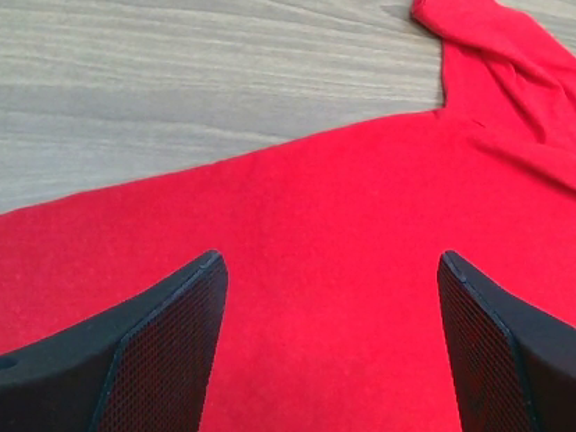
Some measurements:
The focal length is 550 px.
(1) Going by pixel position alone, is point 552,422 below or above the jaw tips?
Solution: Below.
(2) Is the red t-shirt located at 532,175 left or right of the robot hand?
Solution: Right.
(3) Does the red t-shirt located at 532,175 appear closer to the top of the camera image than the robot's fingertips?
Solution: Yes.
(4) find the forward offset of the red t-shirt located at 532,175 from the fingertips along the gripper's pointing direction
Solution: About 20.0 cm.
